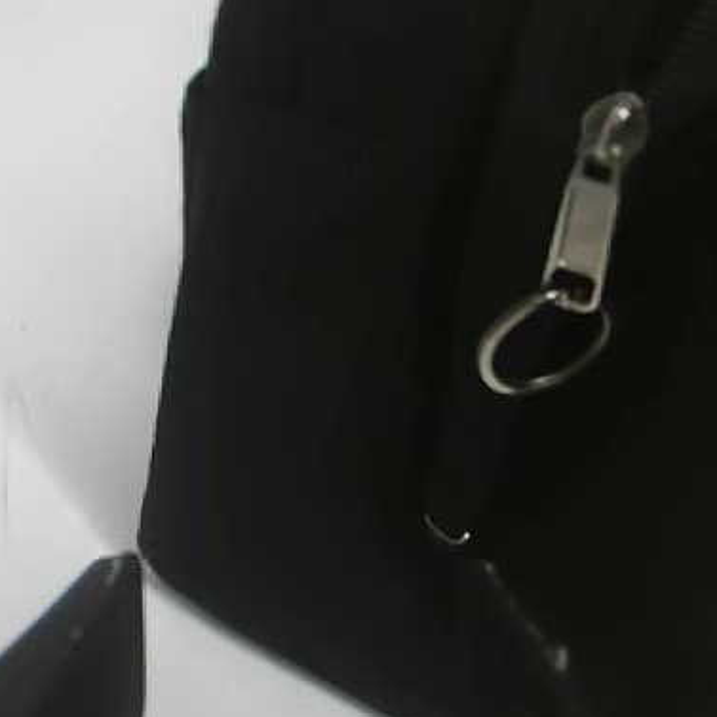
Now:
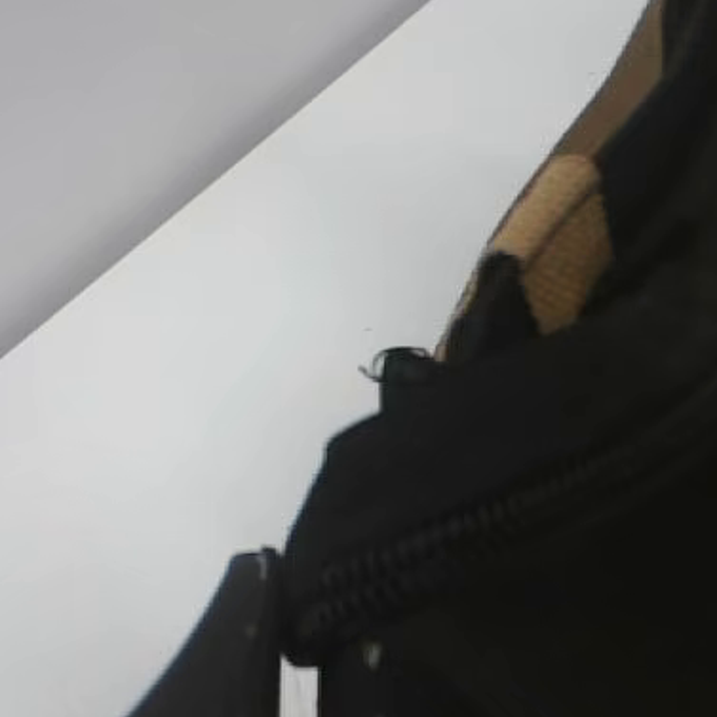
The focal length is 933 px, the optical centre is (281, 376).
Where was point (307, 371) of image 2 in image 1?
[163, 142]
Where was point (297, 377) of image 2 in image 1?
[151, 146]
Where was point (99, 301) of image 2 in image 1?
out of view
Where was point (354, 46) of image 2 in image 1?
out of view
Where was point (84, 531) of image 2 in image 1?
out of view
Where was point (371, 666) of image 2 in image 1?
on the gripper
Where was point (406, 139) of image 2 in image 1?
out of view
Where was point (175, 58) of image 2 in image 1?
out of view
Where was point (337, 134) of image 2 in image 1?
out of view
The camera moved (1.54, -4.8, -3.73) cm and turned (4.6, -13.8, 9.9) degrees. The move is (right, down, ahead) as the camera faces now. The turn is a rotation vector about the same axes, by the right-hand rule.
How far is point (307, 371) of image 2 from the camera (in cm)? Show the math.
In image 1: (163, 142)
Lens distortion: small
Without the rotation = (163, 142) rotated by (-4.6, 13.8, -9.9) degrees = (357, 225)
Disparity in y = 225 - 371 = -146 px
Pixels from centre = 225 - 376 = -151 px
Depth = (focal length * move down - pixels from centre * move ahead) / disparity = (933 * (-4.8) - (-151) * (-3.73)) / (-146) = (-4478.4 - 563.23) / (-146) = -5041.63 / (-146) = 34.5 cm
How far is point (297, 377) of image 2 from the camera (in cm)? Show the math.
In image 1: (151, 146)
Lens distortion: small
Without the rotation = (151, 146) rotated by (-4.6, 13.8, -9.9) degrees = (346, 232)
Disparity in y = 232 - 377 = -145 px
Pixels from centre = 232 - 376 = -144 px
Depth = (focal length * move down - pixels from centre * move ahead) / disparity = (933 * (-4.8) - (-144) * (-3.73)) / (-145) = (-4478.4 - 537.12) / (-145) = -5015.52 / (-145) = 34.6 cm
